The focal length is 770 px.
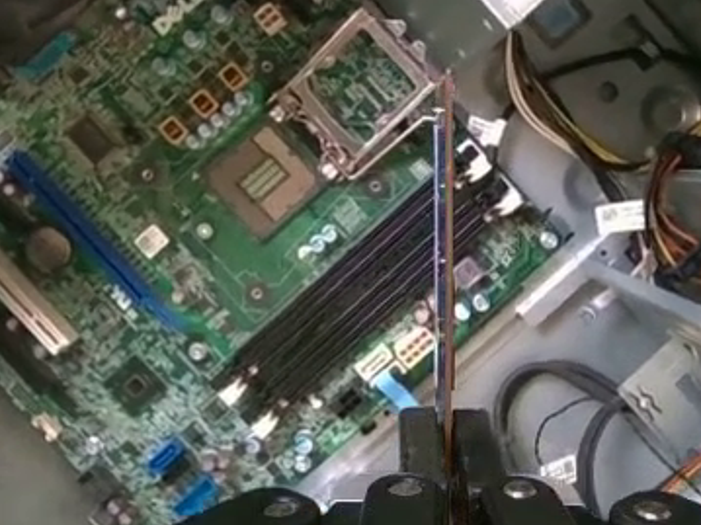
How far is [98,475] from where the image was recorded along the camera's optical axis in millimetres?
370

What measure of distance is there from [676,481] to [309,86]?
0.232 metres

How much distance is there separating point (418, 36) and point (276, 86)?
7.2cm

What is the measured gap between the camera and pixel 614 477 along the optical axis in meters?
0.380

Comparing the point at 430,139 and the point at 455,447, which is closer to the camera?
the point at 455,447

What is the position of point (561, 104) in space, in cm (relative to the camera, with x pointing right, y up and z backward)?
(9.9, 7.4, -35.4)

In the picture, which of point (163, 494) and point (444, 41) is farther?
point (163, 494)

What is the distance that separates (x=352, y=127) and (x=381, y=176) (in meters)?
0.026

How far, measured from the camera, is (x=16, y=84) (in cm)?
35.7

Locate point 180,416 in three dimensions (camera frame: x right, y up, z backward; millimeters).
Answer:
(-80, -72, -376)

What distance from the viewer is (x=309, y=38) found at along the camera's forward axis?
351 mm

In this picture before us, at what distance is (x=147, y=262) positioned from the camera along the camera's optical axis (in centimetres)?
36.7

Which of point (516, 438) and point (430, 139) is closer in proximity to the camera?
point (430, 139)

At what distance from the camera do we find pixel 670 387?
32.6 centimetres

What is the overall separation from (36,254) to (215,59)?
0.122 meters

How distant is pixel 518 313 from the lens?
0.376 metres

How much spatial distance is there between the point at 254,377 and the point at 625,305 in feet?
0.591

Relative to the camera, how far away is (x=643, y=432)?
1.067 feet

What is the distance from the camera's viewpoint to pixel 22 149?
362 mm

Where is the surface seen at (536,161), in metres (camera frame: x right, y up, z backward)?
(0.090, 0.049, -0.366)

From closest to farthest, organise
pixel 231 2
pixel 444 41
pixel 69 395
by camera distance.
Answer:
1. pixel 444 41
2. pixel 231 2
3. pixel 69 395

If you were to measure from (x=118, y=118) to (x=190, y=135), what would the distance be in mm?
37

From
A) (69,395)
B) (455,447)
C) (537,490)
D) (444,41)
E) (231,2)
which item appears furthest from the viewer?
(69,395)
